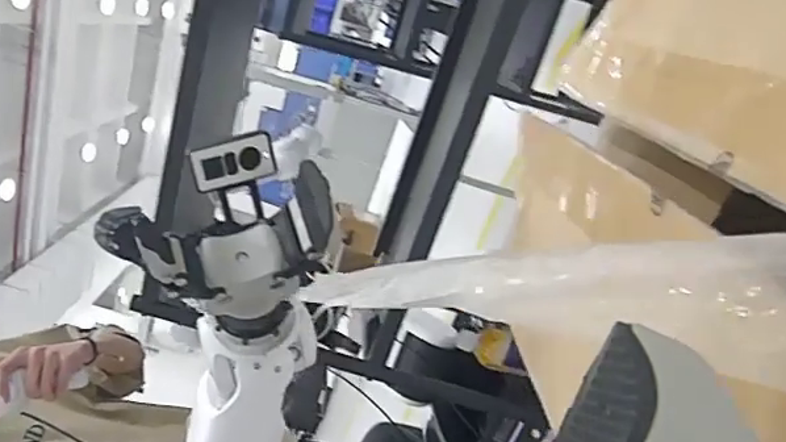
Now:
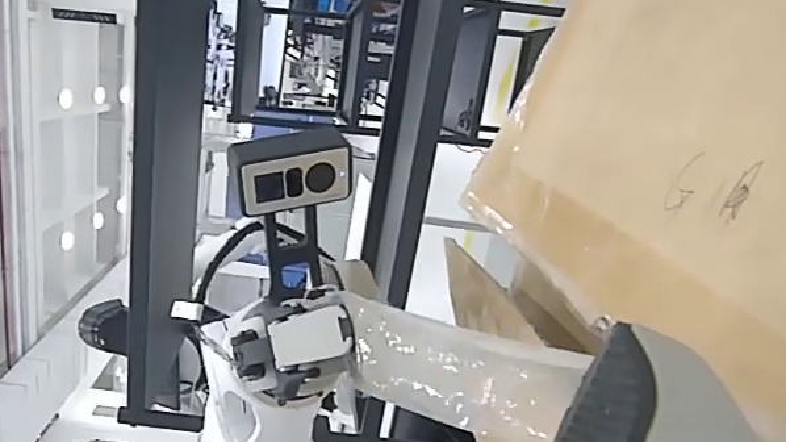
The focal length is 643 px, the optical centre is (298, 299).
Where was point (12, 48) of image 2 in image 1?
out of view
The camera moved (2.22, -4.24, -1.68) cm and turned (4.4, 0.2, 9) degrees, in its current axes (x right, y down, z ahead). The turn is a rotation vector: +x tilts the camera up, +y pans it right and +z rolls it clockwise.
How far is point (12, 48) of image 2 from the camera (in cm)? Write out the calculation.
Same point in image 1: out of view, so can't triangulate
Estimated depth ≈ 456.8 cm
